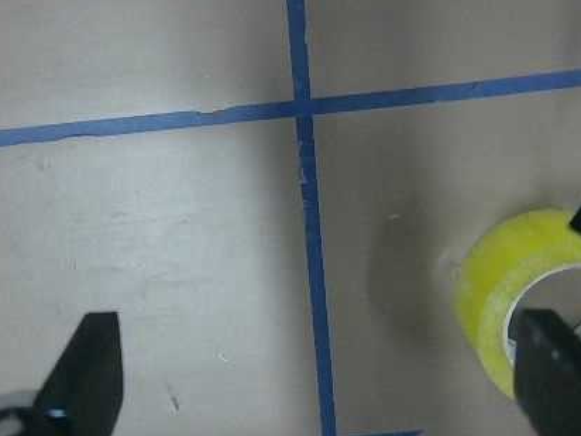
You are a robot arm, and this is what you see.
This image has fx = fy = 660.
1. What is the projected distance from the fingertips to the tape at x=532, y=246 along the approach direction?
About 0.209 meters.
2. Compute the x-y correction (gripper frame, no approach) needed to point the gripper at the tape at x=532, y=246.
0.132 meters to the right / 0.050 meters down.
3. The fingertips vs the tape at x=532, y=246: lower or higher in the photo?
Lower.
